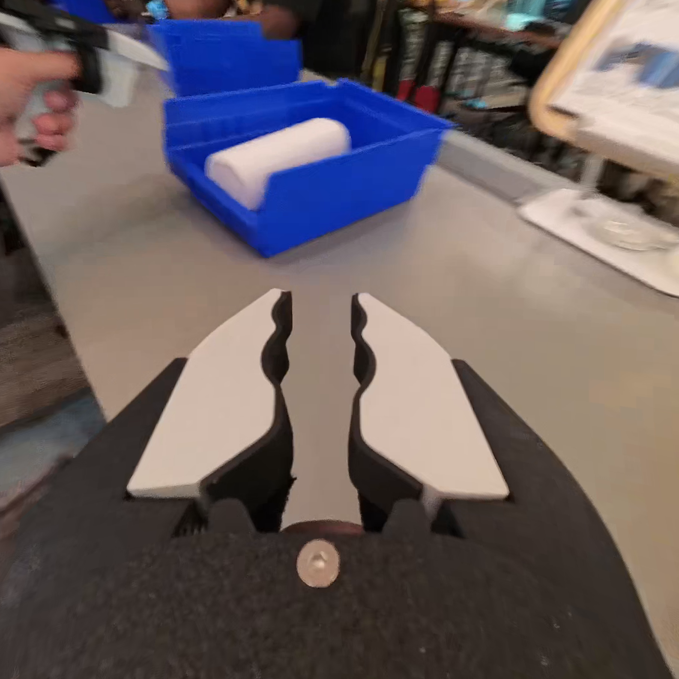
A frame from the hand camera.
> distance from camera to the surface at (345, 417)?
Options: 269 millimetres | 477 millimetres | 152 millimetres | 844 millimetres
269 millimetres
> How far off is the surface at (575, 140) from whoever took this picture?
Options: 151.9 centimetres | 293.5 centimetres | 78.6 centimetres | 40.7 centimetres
40.7 centimetres
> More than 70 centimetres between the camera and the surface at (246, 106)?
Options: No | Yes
No
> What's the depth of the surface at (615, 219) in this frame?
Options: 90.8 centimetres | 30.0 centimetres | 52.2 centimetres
52.2 centimetres
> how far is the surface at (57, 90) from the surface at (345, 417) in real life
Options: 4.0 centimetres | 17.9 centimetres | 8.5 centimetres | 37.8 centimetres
37.8 centimetres
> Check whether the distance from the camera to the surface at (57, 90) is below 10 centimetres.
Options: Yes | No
No
